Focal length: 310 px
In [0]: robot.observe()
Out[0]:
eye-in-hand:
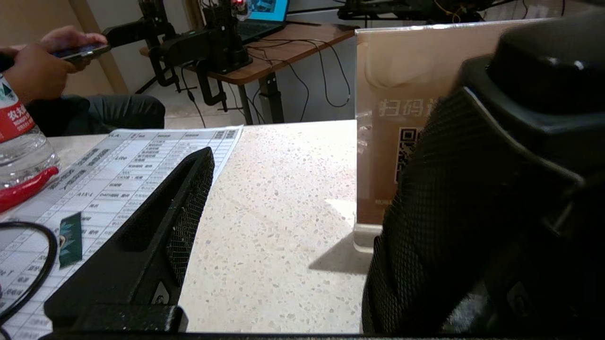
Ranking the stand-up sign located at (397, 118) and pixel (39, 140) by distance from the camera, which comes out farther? pixel (39, 140)
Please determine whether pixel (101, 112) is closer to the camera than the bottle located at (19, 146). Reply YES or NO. NO
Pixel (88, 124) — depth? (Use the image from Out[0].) ~77.0 centimeters
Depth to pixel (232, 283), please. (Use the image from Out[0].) ~23.4 centimeters
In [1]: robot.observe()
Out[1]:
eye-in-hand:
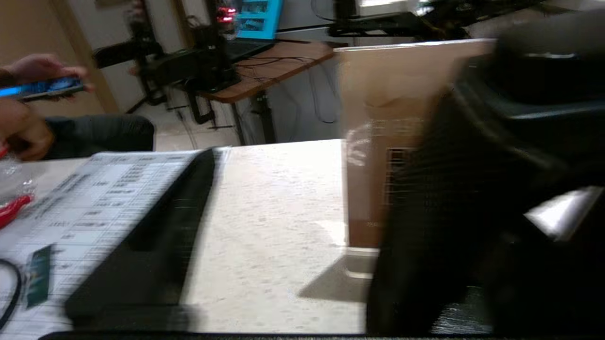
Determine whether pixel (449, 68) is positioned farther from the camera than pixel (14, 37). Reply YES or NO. NO
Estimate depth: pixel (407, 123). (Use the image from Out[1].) ~19.1 centimeters
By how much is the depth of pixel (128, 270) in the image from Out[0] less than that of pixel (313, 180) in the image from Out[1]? 27.4 centimeters
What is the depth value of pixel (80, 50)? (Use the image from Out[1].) ~210.3 centimeters
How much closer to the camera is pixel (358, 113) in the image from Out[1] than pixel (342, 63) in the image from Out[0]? 126.4 centimeters
